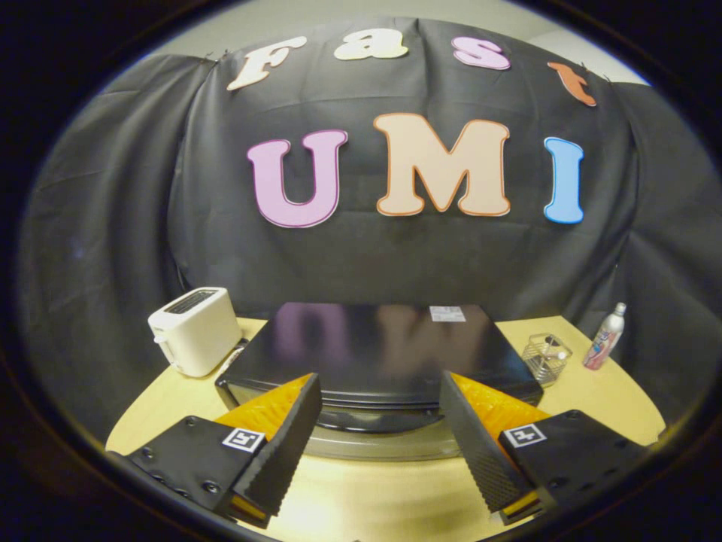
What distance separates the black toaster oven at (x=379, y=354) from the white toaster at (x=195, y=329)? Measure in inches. 15.9 in.
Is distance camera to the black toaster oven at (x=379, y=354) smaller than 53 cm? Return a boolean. True
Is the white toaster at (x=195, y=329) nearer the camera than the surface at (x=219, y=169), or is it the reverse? The white toaster at (x=195, y=329).
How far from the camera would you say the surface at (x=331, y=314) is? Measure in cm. 36.1 cm.
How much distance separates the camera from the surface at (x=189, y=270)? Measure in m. 0.740 m.
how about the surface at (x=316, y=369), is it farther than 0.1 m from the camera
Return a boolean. True
